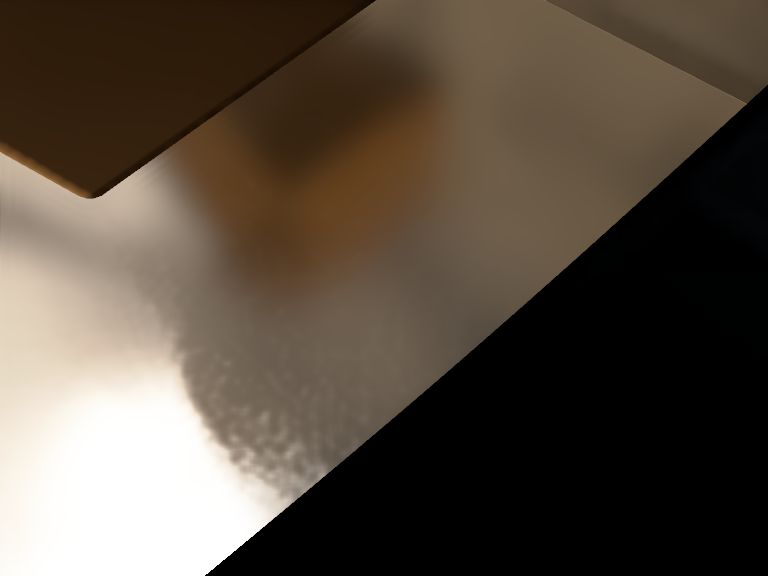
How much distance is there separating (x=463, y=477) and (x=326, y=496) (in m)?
0.06

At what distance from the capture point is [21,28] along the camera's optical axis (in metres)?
0.15

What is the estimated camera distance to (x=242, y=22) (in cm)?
20.0

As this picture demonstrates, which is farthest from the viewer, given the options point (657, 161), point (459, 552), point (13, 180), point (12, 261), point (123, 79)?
point (13, 180)

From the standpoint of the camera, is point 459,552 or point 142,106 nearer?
point 459,552

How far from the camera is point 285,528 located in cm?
13.7

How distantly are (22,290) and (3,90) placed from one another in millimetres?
200

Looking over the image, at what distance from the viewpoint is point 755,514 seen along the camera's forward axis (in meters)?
0.12

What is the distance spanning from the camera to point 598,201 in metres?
0.22

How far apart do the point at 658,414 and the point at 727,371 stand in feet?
0.12

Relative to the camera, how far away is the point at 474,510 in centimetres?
13.4

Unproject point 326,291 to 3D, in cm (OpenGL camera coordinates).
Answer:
(-4.2, -0.3, -23.4)

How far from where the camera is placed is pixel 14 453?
23.2cm

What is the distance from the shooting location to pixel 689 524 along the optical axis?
0.402 ft

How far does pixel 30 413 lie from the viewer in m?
0.24

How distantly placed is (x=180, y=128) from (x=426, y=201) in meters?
0.18

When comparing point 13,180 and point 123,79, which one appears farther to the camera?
point 13,180

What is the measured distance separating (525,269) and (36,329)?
0.39 m

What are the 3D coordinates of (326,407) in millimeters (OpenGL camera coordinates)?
(-37, -77, -208)

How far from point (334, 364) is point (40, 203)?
341mm

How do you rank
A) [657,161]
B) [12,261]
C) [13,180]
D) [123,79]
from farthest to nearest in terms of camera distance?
[13,180] > [12,261] > [657,161] > [123,79]

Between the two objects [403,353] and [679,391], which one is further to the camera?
[403,353]

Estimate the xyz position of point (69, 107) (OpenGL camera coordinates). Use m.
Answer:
(-0.175, 0.101, -0.179)
